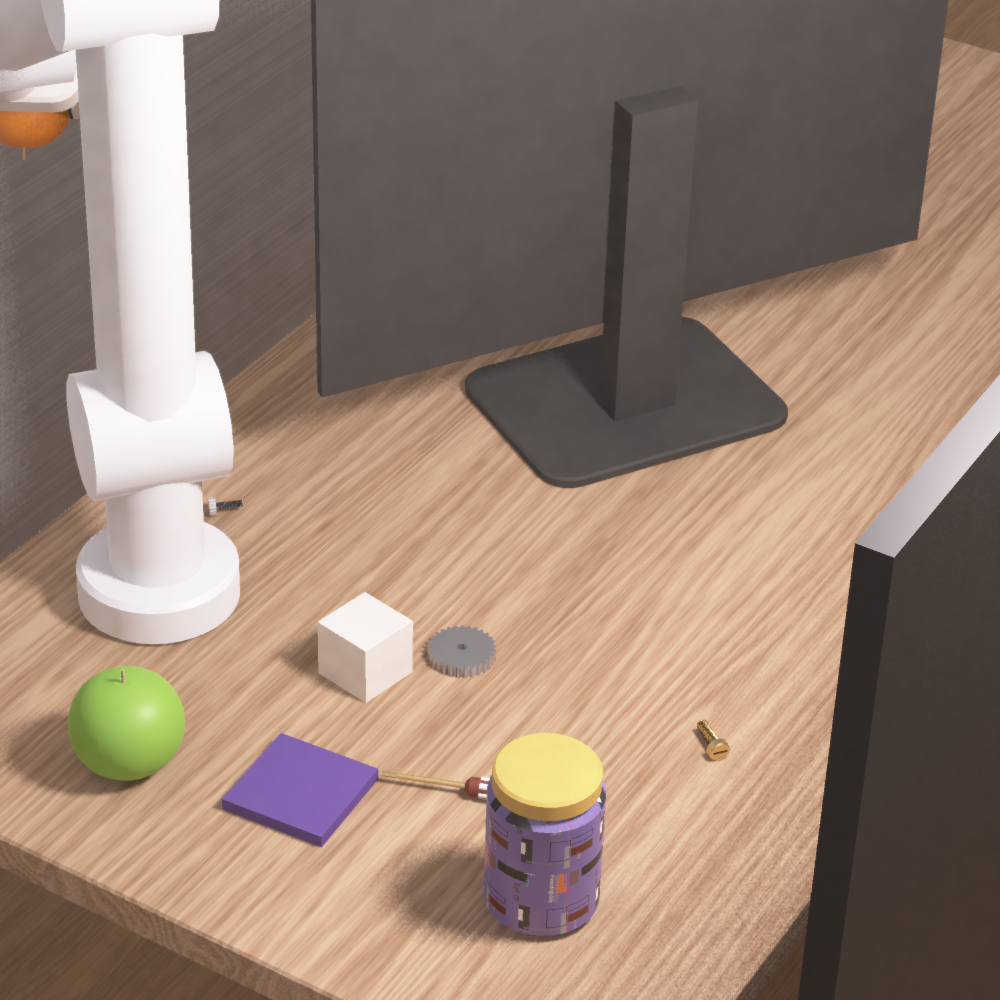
- how far is it the spot at x=502, y=412 to the bolt at x=714, y=743
Report lengths in meters.
- approx. 0.42 meters
- Range to the bolt at x=714, y=743? Report lengths in meters.
- approx. 1.89 meters
- Tell me which of the gear at x=462, y=651 and the jar at x=544, y=834 is more distant from the lens.
- the gear
- Estimate how far from the lens the spot at x=709, y=425 is. Report lengths in meters.
- approx. 2.20 meters
- What's the spatial distance between the gear at x=462, y=651 and the jar at x=544, y=834? Report lengths in meters.
- approx. 0.29 meters
- What distance is the spot at x=400, y=251 from the camera at? Report lengths in meters.
- approx. 2.04 meters
- Quick check: how far is the spot at x=400, y=251 from the spot at x=709, y=425? Report lengths in meters.
- approx. 0.31 meters
